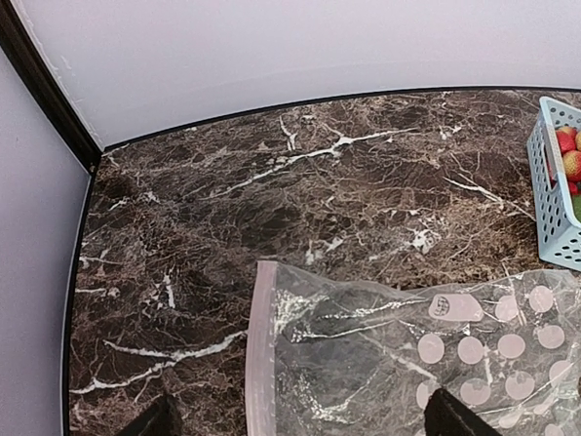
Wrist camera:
Q1. how to center the jaws on the red strawberry located at (574,160)? left or right, up or down, how much
A1. 318 millimeters to the right and 49 millimeters up

Q2. L/R offset to the light blue basket located at (570,244) from the tips?
A2. 271 millimeters to the right

Q3. Along the approach vector, what's the offset from the TCP to the light blue basket located at (570,244)?
A3. 170 millimeters

Q4. How far past the fingertips, in the pointing direction, is the red strawberry located at (574,160)?
A4. 237 millimeters

